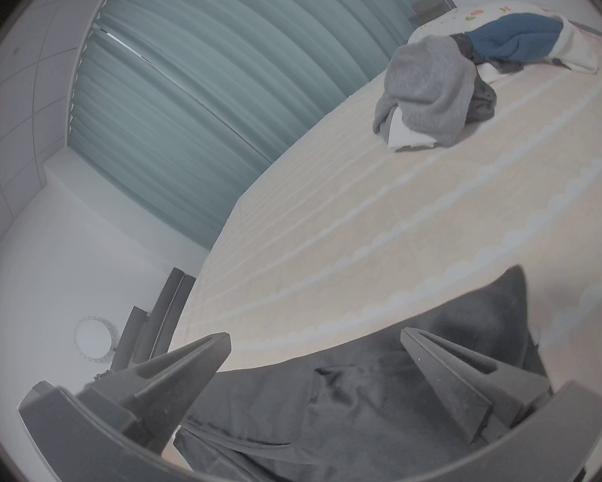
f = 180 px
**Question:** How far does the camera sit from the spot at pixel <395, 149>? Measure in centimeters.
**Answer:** 26.2 cm

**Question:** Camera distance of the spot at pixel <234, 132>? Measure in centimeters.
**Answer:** 132.1 cm

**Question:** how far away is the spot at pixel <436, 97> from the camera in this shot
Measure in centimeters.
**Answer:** 16.1 cm

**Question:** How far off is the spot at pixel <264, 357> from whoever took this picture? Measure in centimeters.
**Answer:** 23.6 cm

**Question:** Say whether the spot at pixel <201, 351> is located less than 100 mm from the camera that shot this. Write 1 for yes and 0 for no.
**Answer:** 1

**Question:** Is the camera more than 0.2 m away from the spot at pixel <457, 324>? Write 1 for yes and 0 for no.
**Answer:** 0

